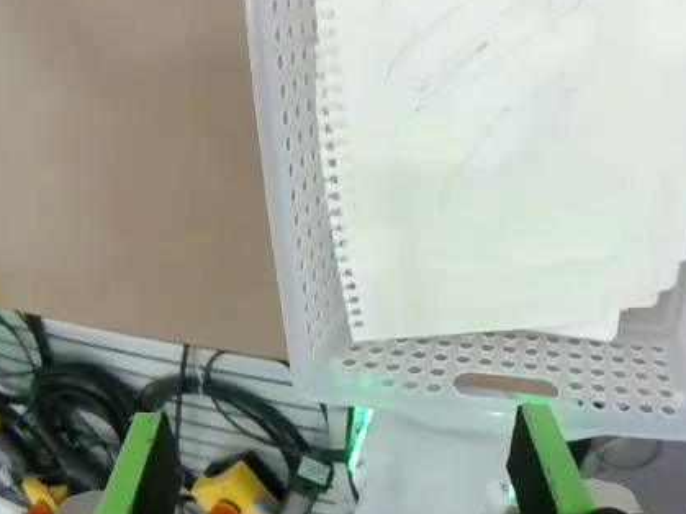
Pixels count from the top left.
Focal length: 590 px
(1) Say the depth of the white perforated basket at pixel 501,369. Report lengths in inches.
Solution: 11.8 in
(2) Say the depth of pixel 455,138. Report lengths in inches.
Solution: 11.0 in
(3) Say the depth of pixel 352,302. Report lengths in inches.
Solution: 12.6 in
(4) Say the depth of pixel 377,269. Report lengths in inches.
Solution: 12.3 in
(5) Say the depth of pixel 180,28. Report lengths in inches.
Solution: 12.1 in
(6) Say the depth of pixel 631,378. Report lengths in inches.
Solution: 11.1 in
